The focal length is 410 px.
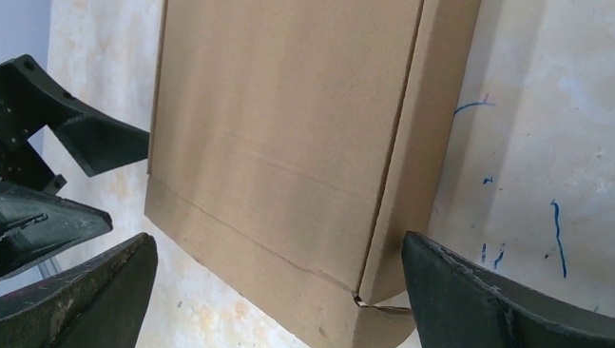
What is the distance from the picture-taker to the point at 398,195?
5.59 inches

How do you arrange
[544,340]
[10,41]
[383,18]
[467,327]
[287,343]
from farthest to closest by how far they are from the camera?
[10,41], [287,343], [383,18], [467,327], [544,340]

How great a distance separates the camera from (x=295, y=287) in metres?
0.172

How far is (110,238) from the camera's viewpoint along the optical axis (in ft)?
1.421

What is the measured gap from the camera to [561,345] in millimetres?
66

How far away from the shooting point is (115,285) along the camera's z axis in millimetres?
109

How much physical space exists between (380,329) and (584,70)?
0.110 meters

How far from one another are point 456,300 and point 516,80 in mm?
82

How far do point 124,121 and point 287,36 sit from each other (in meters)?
0.280

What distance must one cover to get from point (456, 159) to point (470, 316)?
7.5 cm

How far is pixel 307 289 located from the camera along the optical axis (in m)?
0.167

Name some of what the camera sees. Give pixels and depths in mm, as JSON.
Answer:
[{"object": "box", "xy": [296, 145], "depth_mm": 173}]

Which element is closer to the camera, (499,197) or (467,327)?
(467,327)

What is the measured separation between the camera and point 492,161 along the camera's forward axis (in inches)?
5.87

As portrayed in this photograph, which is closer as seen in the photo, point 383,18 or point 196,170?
point 383,18

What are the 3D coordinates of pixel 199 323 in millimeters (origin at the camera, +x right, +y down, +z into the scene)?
(-81, 111, 298)

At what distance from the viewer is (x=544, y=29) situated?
0.451 feet

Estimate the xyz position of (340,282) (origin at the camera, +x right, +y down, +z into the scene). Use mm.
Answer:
(12, 41, 155)
